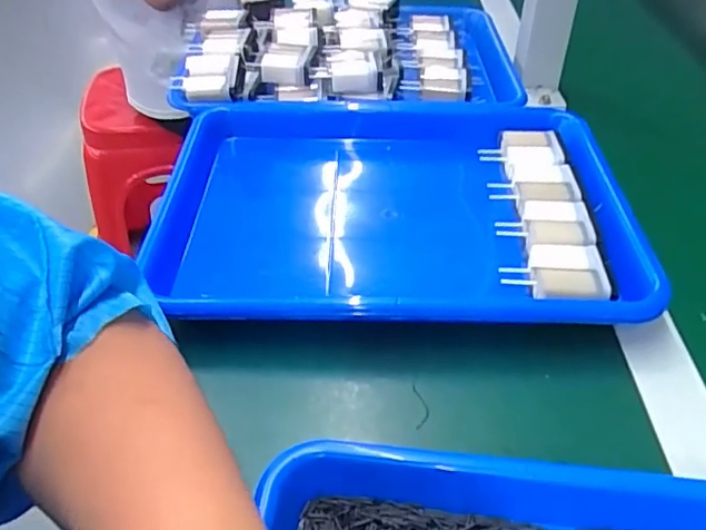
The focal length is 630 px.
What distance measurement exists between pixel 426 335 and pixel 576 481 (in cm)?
13.3

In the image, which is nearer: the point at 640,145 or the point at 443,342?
the point at 443,342

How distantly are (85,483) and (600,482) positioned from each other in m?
0.23

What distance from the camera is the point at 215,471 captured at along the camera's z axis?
25.0cm

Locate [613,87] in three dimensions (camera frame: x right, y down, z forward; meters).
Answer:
(0.302, -0.206, 0.729)

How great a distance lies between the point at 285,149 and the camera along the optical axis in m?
0.56

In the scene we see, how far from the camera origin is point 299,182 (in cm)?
51.3

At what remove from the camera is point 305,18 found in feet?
2.17

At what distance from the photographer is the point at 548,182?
47.3 cm

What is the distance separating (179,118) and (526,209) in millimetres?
784

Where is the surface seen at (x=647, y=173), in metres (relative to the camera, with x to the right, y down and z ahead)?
(0.383, -0.119, 0.816)

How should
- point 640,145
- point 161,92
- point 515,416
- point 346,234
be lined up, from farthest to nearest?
point 161,92, point 640,145, point 346,234, point 515,416

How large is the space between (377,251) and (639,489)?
23.1cm

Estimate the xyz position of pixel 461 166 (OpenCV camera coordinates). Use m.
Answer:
(0.092, -0.083, 0.531)

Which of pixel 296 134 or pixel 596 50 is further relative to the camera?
pixel 596 50

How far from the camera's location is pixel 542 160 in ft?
1.62

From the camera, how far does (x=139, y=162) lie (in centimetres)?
113.8

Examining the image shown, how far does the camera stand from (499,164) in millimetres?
512

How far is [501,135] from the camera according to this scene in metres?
0.52

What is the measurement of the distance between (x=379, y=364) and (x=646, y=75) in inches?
28.05

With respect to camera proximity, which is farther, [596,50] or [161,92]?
[161,92]

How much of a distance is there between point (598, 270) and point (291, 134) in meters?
0.28

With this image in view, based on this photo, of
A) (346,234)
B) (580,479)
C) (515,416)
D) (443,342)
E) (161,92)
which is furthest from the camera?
(161,92)
